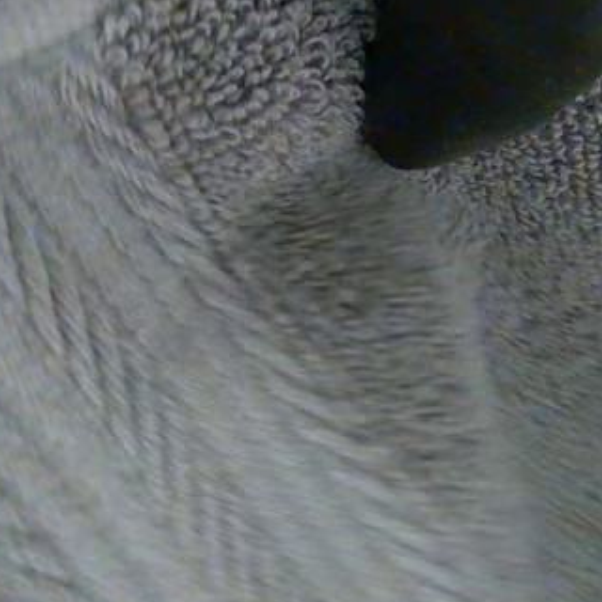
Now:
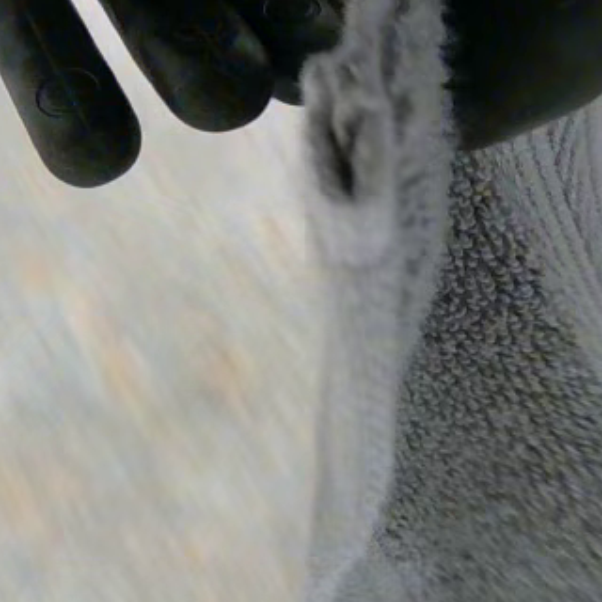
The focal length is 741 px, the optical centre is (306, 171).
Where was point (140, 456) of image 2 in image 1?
out of view
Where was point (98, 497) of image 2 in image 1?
out of view
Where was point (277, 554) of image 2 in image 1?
out of view
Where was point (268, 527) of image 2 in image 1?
out of view
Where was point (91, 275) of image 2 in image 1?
out of view
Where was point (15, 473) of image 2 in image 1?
out of view
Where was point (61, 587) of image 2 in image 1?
out of view
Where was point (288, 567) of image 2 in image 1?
out of view
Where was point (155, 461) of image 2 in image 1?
out of view
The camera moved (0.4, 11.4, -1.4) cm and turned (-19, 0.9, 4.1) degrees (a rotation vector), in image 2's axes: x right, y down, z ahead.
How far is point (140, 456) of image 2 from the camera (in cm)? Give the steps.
Match in image 1: out of view, so can't triangulate
Estimated depth ≈ 46.5 cm
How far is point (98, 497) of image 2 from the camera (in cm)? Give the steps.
Match in image 1: out of view, so can't triangulate
Estimated depth ≈ 45.6 cm
